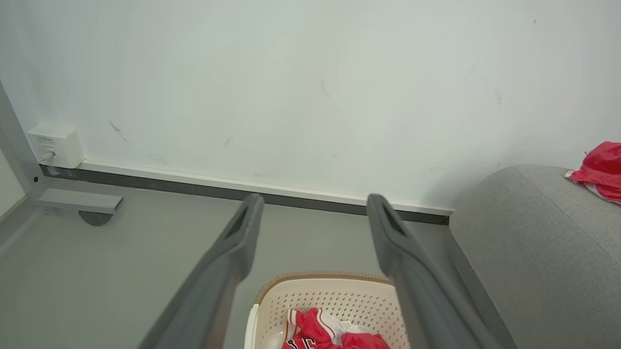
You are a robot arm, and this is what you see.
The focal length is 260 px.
Identify the one closer to the camera: the surface at 186,185 or the surface at 589,204.
The surface at 589,204
I need to know which of the surface at 29,50 and the surface at 533,138 is farther from the camera.
The surface at 533,138
Estimate the distance from the camera to the surface at 215,66.
54.7 centimetres
depth from camera for the surface at 120,125
60.9 centimetres
How far into the scene is the surface at 51,179, counting from the camera?
64.5 centimetres
I want to know how far the surface at 51,179 is from the surface at 215,66.
55.0 centimetres
